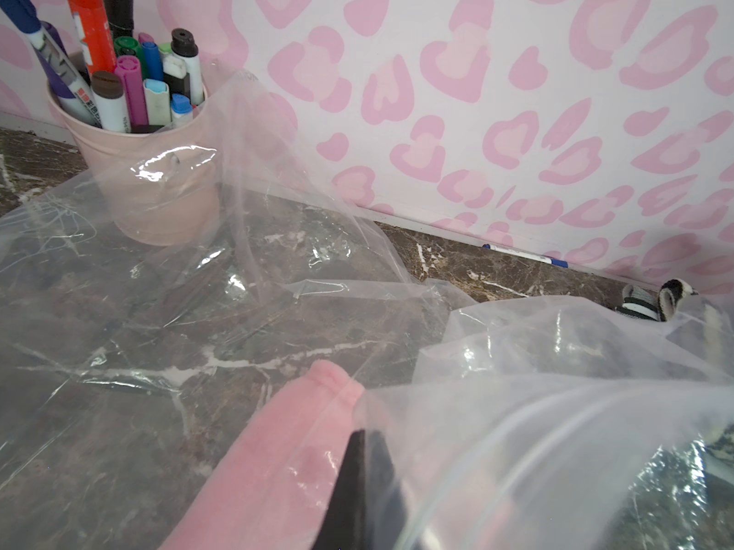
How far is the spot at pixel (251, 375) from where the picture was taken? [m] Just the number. 0.259
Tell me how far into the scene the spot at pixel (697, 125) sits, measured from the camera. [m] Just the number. 0.324
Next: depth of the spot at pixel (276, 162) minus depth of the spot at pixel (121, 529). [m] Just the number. 0.171
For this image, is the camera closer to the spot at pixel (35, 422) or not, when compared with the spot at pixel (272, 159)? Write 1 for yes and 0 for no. 1
